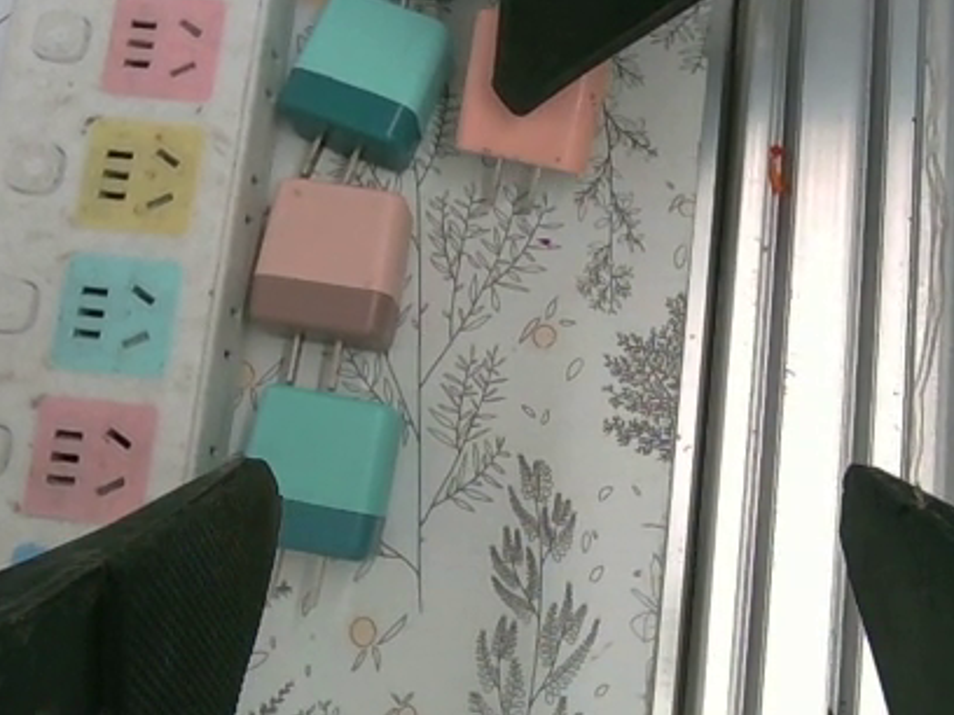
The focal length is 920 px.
<question>If the power strip at (115, 202) were nudged slightly to the right from the camera's view, would the power strip at (115, 202) and the loose plugs at (328, 260) end up further apart or closer together?</question>
<answer>closer together</answer>
<question>From the camera, which is not to the left of the other, the loose plugs at (328, 260) or the salmon plug at (536, 132)?</question>
<answer>the salmon plug</answer>
<question>Suppose the wrist-camera picture is spun 180 degrees. Of the salmon plug at (536, 132) or the loose plugs at (328, 260), which ends up closer to the image's top?</question>
<answer>the loose plugs</answer>
<question>Suppose the robot is aiming for the salmon plug at (536, 132) but is positioned above the power strip at (115, 202) by mistake. To fix this, should it move right or left?</question>
<answer>right</answer>
